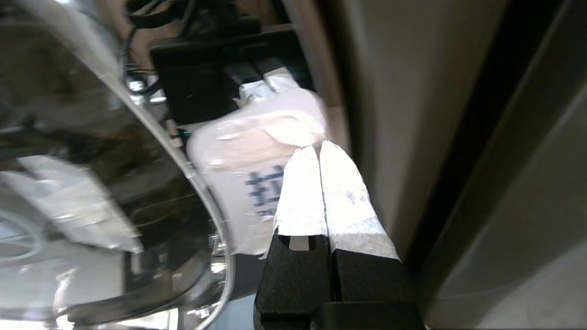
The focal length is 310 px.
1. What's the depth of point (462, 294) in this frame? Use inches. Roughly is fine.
roughly 12 inches
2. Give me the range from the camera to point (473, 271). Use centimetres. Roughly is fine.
roughly 27 centimetres
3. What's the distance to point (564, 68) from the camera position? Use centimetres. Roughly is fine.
roughly 14 centimetres
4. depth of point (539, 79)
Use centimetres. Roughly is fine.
roughly 15 centimetres
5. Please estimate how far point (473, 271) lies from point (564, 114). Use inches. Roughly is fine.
roughly 7 inches
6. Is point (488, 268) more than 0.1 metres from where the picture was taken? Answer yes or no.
yes
